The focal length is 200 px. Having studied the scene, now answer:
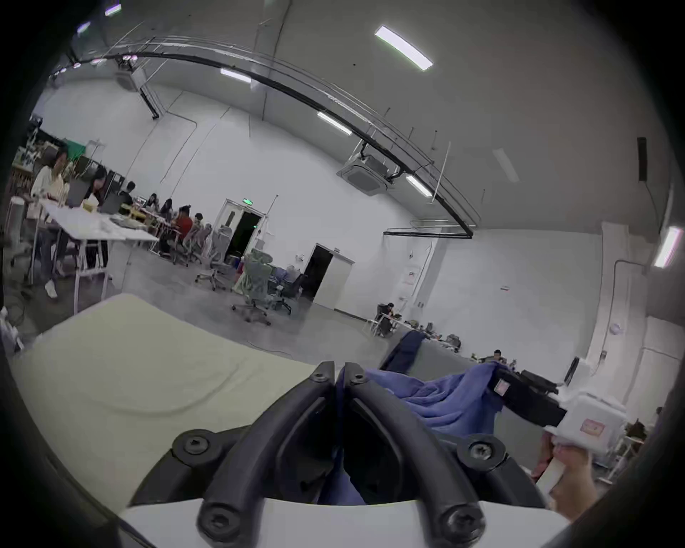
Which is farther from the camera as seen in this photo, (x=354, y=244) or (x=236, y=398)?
(x=354, y=244)

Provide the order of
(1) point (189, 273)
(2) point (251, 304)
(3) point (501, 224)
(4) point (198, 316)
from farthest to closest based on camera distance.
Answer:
(3) point (501, 224)
(1) point (189, 273)
(2) point (251, 304)
(4) point (198, 316)

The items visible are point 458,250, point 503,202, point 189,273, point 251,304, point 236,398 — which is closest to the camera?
point 236,398

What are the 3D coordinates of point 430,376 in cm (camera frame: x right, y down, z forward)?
(56.7, 65.4, 112.9)

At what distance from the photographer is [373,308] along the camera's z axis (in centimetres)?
847.4

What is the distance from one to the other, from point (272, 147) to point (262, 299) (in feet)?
19.631

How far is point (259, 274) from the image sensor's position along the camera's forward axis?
9.050 feet

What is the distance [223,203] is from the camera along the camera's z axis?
5.736m

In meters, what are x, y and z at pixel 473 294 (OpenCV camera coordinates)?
(4.732, 0.683, 6.326)

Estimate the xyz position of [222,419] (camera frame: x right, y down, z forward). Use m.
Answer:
(-0.440, 0.527, 0.533)

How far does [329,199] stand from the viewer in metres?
7.183

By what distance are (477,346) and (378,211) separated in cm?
629.4

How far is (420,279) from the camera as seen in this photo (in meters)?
7.956

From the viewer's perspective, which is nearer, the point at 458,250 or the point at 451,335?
the point at 451,335

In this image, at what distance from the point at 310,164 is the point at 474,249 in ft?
23.174

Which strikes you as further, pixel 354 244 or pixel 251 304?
pixel 354 244

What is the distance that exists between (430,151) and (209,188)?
22.545 feet

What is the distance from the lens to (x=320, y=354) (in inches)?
117.48

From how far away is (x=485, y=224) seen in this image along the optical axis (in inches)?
248.48

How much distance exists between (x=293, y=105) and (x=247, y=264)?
531.1 cm

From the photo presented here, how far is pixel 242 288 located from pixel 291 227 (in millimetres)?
4342

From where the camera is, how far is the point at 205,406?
54.6 centimetres

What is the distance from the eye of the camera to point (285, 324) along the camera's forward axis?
11.969ft
